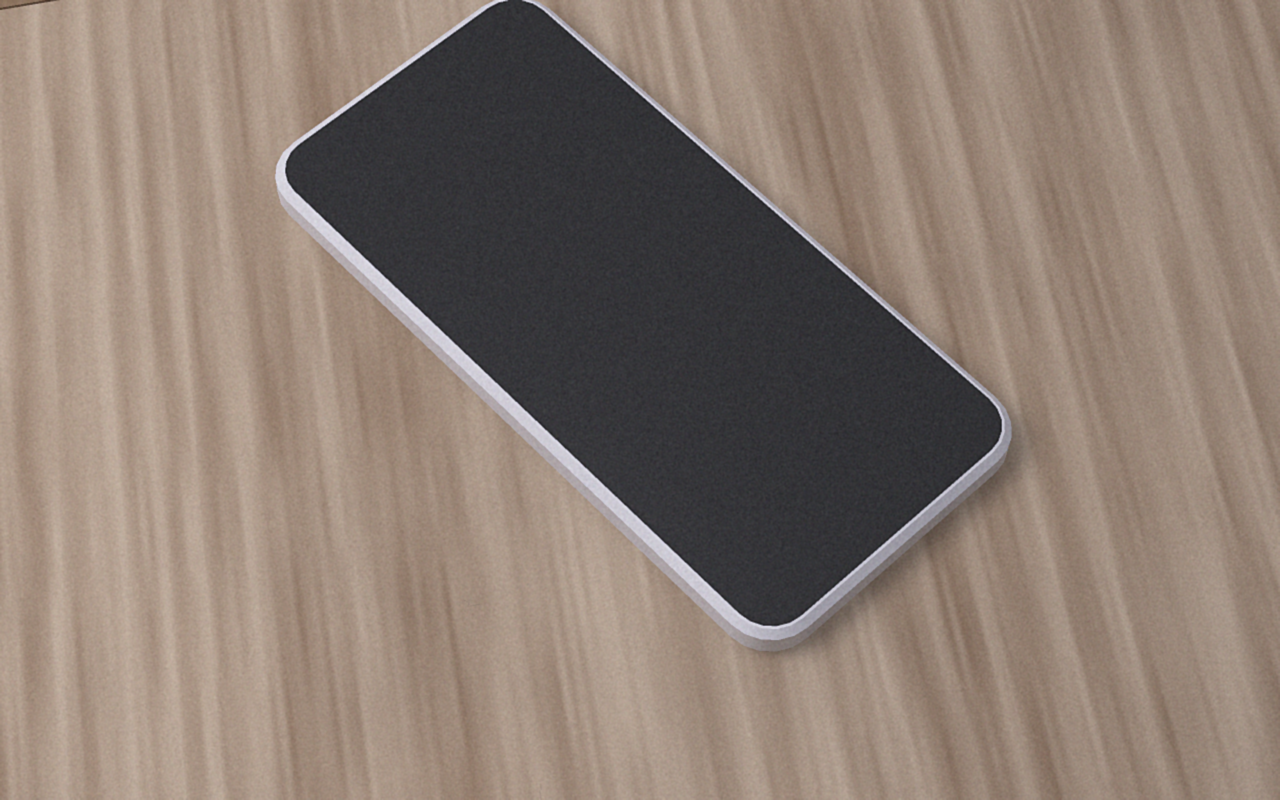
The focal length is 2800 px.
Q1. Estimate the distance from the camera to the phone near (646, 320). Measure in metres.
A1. 0.544

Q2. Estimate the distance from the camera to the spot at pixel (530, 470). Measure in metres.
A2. 0.536

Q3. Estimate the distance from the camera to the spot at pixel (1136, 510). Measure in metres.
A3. 0.534

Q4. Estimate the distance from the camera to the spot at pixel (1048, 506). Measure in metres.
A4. 0.534

